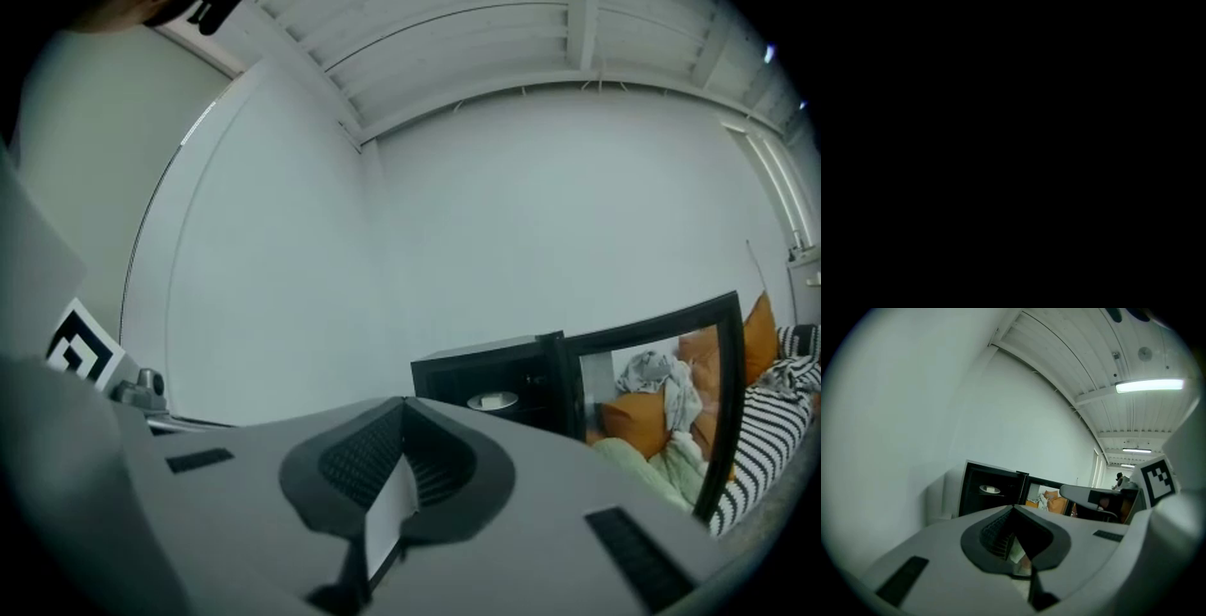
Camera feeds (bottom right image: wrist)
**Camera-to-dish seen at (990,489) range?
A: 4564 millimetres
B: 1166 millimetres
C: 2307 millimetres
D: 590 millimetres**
D

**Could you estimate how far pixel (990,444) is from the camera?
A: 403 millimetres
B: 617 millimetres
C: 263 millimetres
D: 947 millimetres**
D

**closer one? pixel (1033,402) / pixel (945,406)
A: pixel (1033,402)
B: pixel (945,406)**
B

